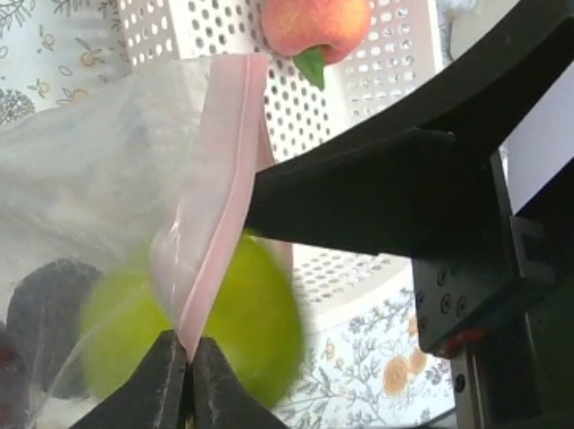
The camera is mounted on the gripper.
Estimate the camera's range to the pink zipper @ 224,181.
The depth is 145 mm.
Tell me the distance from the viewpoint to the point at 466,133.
The depth is 182 mm.
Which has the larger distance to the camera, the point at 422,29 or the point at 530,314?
The farther one is the point at 422,29.
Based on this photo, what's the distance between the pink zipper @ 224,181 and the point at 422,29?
Close to 378 mm.
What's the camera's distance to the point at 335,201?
Close to 200 mm.
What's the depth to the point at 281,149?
Approximately 489 mm.
